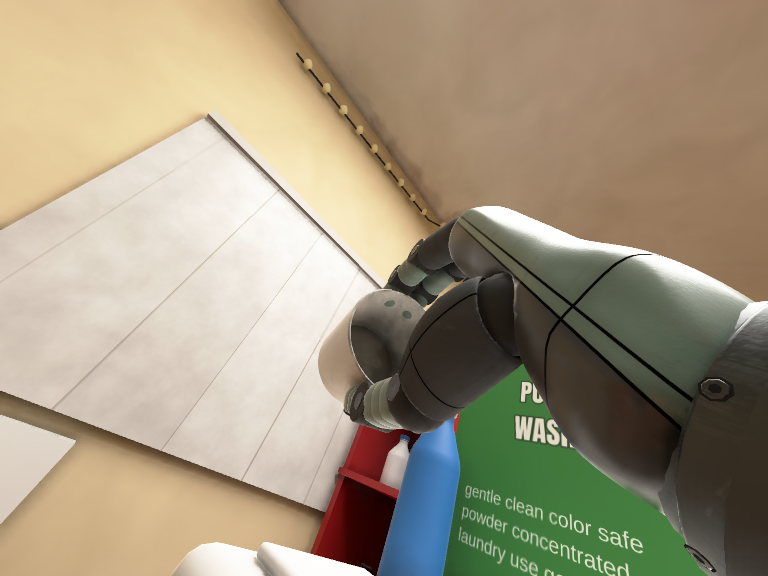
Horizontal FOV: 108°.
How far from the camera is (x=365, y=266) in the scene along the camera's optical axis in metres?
1.438

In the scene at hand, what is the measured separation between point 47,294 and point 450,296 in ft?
3.402

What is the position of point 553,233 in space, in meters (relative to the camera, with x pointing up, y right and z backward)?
(0.018, 0.055, -0.090)

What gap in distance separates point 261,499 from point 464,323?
119.0 cm

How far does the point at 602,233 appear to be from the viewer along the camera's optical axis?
178.9 cm

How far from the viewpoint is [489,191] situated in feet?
6.037

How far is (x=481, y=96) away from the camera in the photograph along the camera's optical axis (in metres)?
1.466

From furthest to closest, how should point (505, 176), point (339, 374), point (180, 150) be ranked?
1. point (505, 176)
2. point (180, 150)
3. point (339, 374)

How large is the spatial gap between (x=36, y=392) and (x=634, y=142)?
2398 millimetres

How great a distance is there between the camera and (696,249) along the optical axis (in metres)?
1.664

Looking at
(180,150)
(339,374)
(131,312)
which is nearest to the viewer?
(339,374)

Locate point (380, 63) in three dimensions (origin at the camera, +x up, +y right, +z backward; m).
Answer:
(1.225, -0.019, -1.512)

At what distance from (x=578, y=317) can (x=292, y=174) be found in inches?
56.22

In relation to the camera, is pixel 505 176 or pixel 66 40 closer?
pixel 66 40

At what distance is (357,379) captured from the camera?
0.176m

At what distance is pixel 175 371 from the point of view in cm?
82.7

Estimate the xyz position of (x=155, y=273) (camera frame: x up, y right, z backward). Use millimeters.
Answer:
(44, -694, -842)

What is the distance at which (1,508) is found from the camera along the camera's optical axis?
57.0 centimetres

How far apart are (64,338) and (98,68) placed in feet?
2.764

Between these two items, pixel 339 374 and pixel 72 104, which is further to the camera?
pixel 72 104

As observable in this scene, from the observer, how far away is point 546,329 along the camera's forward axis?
0.225 feet

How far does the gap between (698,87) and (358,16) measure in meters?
1.567

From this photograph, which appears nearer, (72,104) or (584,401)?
(584,401)
